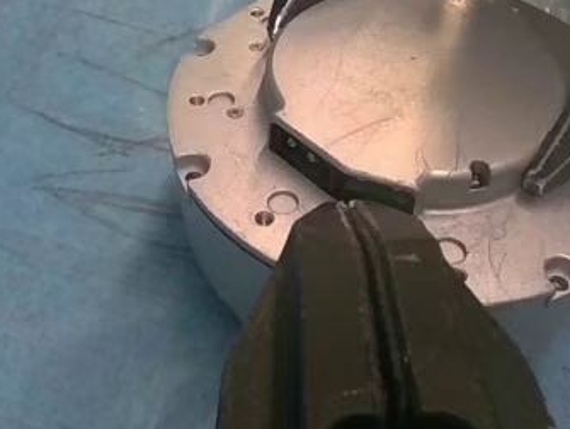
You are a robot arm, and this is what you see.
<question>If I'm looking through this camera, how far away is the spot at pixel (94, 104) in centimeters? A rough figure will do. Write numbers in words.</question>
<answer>Seventeen centimetres.</answer>
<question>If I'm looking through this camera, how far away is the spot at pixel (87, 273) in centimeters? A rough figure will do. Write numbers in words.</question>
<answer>Fourteen centimetres.</answer>
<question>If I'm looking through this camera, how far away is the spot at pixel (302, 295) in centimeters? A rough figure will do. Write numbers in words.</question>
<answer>Seven centimetres.</answer>
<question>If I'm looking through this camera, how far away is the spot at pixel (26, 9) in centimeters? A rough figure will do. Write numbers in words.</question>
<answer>Nineteen centimetres.</answer>
